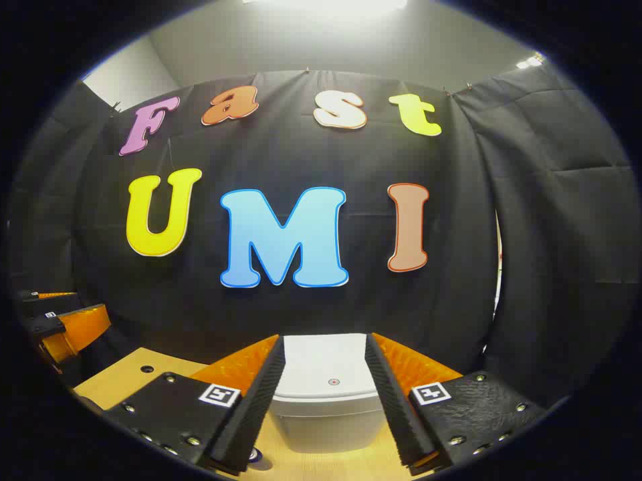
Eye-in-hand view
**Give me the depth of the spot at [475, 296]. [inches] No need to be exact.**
23in

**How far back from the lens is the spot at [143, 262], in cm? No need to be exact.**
50cm

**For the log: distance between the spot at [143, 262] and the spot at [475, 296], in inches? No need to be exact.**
45in

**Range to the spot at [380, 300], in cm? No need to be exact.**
60cm

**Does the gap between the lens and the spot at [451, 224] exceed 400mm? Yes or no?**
yes

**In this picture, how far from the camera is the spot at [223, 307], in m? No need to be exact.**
0.54m

